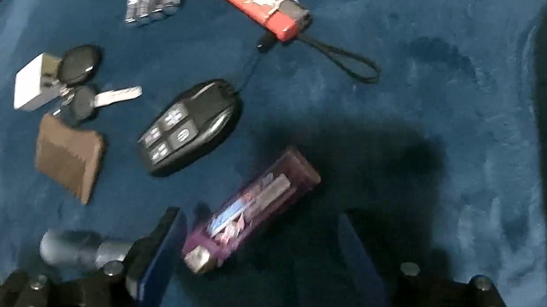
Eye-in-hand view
So how far away from us is the black fob in this picture? I need it in cm. Reply in plain English.

Close to 13.5 centimetres.

Is the breadth of the purple lighter smaller than 3 centimetres?

yes

From the camera, how far is the strap? I need it in cm. Reply in plain English.

Depth: 12.9 centimetres.

